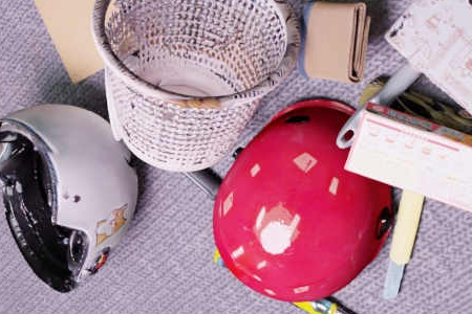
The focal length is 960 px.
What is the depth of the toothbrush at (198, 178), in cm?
128.2
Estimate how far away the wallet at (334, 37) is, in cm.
105.8
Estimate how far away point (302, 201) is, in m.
1.03
